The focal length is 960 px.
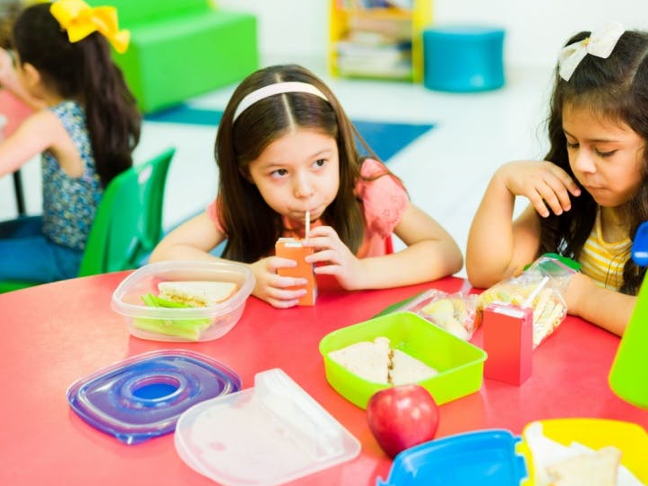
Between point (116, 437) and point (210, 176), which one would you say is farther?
point (210, 176)

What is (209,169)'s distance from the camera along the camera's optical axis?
4.43 m

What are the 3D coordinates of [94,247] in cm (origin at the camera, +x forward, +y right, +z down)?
(213, -50, 1)

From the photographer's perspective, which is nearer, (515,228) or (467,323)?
(467,323)

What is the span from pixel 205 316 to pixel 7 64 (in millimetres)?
1832

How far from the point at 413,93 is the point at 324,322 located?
180 inches

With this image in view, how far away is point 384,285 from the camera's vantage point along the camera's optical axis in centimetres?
152

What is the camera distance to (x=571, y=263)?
58.3 inches

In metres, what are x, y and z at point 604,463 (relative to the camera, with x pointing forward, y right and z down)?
(0.92, 0.27, 0.22)

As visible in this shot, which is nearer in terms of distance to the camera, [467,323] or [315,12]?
[467,323]

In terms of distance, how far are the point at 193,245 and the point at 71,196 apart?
86 centimetres

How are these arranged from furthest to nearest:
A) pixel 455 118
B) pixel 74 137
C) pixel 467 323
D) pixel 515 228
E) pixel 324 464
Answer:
pixel 455 118 > pixel 74 137 > pixel 515 228 > pixel 467 323 > pixel 324 464

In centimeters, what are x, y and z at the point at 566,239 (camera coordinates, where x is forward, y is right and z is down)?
(167, 43, -1)

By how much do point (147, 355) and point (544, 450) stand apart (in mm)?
570

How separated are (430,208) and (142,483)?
2.84m

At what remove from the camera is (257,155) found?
65.0 inches

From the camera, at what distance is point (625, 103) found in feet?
4.69

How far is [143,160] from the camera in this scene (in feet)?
14.8

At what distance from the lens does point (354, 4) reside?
620 centimetres

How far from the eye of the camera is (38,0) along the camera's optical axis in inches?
213

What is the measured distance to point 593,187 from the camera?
4.82 ft

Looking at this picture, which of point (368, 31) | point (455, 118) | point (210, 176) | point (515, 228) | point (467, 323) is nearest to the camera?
point (467, 323)

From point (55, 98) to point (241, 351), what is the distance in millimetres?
1490
